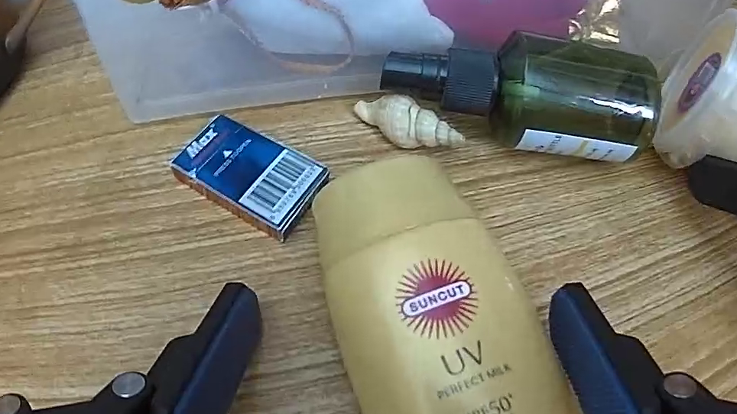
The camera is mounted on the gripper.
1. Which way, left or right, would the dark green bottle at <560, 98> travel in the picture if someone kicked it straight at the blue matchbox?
Left
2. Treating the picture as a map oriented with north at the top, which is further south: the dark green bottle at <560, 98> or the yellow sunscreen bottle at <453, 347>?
The yellow sunscreen bottle
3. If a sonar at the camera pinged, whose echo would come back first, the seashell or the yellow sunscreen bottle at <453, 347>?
The yellow sunscreen bottle
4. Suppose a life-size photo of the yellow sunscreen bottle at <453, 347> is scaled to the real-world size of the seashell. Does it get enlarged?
No
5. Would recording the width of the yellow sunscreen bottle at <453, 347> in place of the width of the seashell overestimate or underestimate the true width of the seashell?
Overestimate
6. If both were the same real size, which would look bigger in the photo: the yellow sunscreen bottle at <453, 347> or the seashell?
The yellow sunscreen bottle
